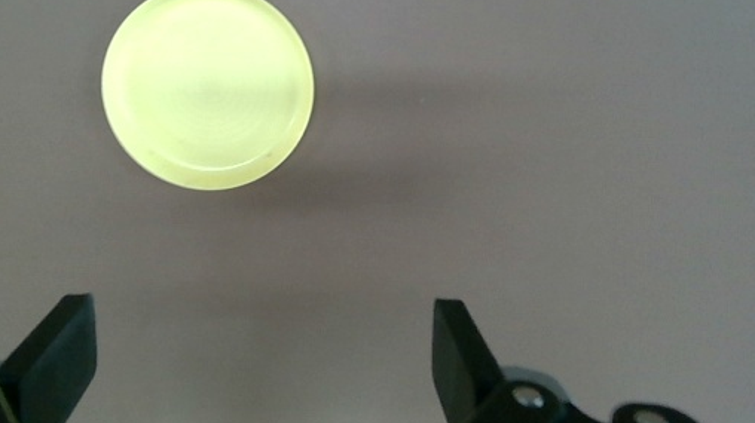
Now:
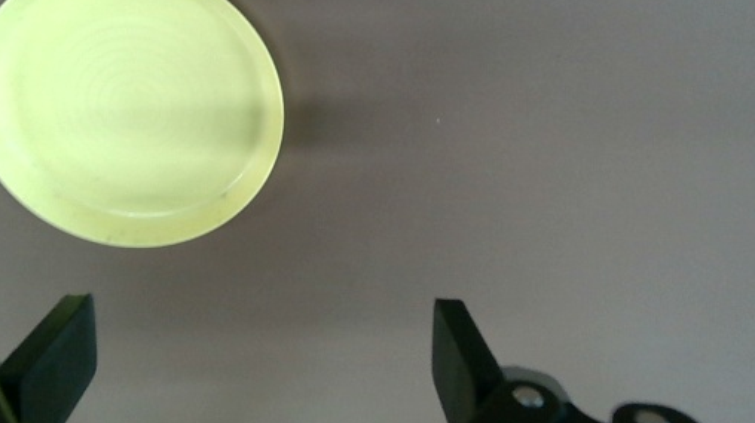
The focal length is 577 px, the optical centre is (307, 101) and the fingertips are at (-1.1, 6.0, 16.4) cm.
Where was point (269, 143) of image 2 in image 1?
[300, 118]
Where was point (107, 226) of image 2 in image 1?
[184, 175]
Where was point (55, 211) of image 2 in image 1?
[150, 162]
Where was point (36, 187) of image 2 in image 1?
[138, 144]
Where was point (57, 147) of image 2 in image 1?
[154, 117]
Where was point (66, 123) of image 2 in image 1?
[162, 99]
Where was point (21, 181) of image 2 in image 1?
[129, 138]
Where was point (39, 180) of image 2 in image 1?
[141, 139]
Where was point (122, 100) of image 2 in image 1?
[202, 84]
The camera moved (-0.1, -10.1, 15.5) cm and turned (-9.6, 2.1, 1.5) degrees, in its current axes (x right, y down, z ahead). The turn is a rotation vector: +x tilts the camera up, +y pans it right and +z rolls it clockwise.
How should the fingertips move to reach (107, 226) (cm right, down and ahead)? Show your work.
In image 1: (184, 175)
Lens distortion: small
With the camera's turn undone = (184, 175) rotated by (9.6, -2.1, -1.5) degrees = (163, 82)
Shift in y = 82 − 226 = -144 px
Pixels from centre = 82 − 101 = -19 px
Depth = (focal length × move down − pixels from centre × move ahead) ÷ shift = (577 × (-10.1) − (-19) × 15.5) ÷ (-144) = (-5827.7 − (-294.5)) ÷ (-144) = -5533.2 ÷ (-144) = 38.4 cm
Right of the camera = (x − centre x) × depth ÷ focal length = (107 − 307) × 38.4 ÷ 577 = -13.3 cm
Down from the camera = (y − centre y) × depth ÷ focal length = (226 − 101) × 38.4 ÷ 577 = 8.3 cm
From the fingertips = (right, down, depth) − fingertips = (-13.3, 8.3, 38.4) − (-1.1, 6.0, 16.4) = (-12.2, 2.3, 22.0) cm
Would closing now pinch that exact spot? no
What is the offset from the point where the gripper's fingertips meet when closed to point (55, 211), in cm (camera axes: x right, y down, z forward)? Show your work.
In image 1: (150, 162)
Lens distortion: small
With the camera's turn undone = (150, 162) rotated by (9.6, -2.1, -1.5) degrees = (128, 70)
Shift in y = 70 − 211 = -141 px
Pixels from centre = 70 − 101 = -31 px
Depth = (focal length × move down − pixels from centre × move ahead) ÷ shift = (577 × (-10.1) − (-31) × 15.5) ÷ (-141) = (-5827.7 − (-480.5)) ÷ (-141) = -5347.2 ÷ (-141) = 37.9 cm
Right of the camera = (x − centre x) × depth ÷ focal length = (55 − 307) × 37.9 ÷ 577 = -16.6 cm
Down from the camera = (y − centre y) × depth ÷ focal length = (211 − 101) × 37.9 ÷ 577 = 7.2 cm
From the fingertips = (right, down, depth) − fingertips = (-16.6, 7.2, 37.9) − (-1.1, 6.0, 16.4) = (-15.5, 1.2, 21.5) cm
Would closing now pinch that exact spot? no
